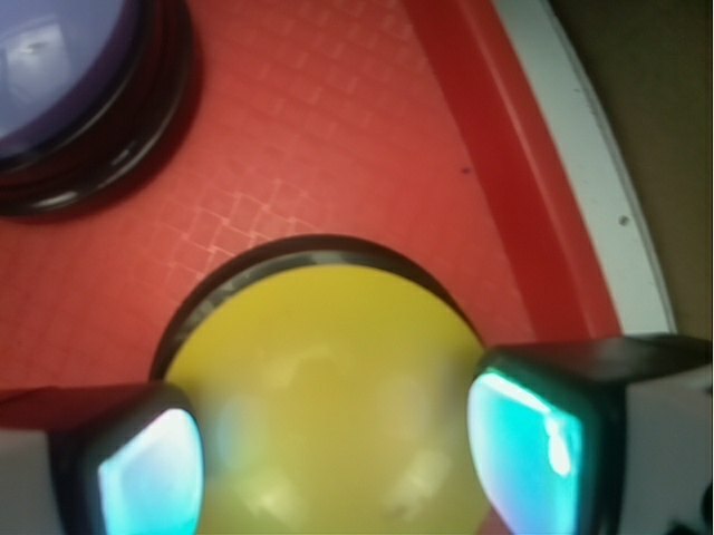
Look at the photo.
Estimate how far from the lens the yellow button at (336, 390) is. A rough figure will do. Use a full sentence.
Seen from the camera, the yellow button at (336, 390) lies at a depth of 67 millimetres.
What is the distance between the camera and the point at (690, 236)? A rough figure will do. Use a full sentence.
Seen from the camera, the point at (690, 236) lies at a depth of 109 millimetres.
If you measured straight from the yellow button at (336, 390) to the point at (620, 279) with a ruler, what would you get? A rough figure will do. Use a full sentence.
The actual distance between the yellow button at (336, 390) and the point at (620, 279) is close to 113 millimetres.
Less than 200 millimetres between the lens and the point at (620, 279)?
Yep.
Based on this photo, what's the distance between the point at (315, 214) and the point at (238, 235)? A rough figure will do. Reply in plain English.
Straight-line distance, the point at (315, 214) to the point at (238, 235): 22 millimetres.
